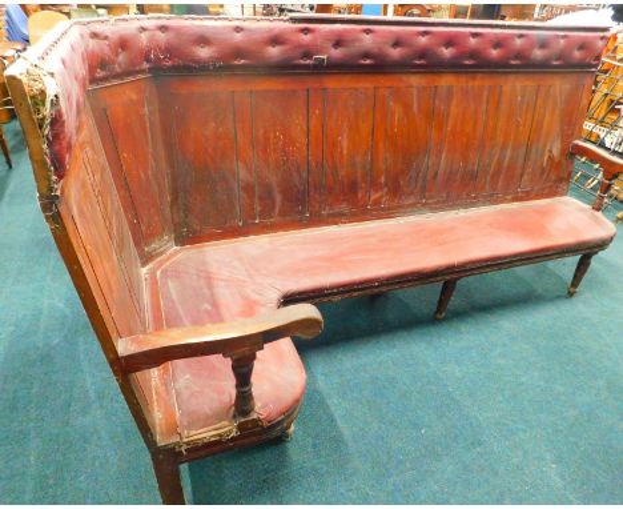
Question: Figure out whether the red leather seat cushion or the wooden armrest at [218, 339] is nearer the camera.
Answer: The wooden armrest sits closer.

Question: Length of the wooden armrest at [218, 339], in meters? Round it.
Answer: I'd guess 0.5 m.

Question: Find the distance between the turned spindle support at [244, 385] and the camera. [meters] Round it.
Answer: Its depth is about 1.5 m.

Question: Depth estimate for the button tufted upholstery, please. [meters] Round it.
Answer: Roughly 2.1 m.

